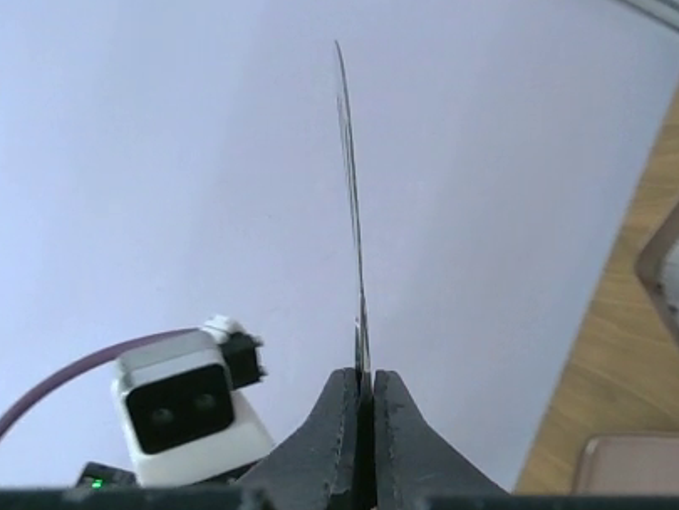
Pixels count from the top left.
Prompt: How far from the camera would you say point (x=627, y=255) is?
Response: 0.727 m

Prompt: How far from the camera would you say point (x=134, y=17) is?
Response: 0.697 m

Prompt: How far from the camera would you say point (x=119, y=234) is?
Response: 0.702 m

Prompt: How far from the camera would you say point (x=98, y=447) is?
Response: 0.690 m

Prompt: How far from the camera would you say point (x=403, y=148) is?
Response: 0.745 m

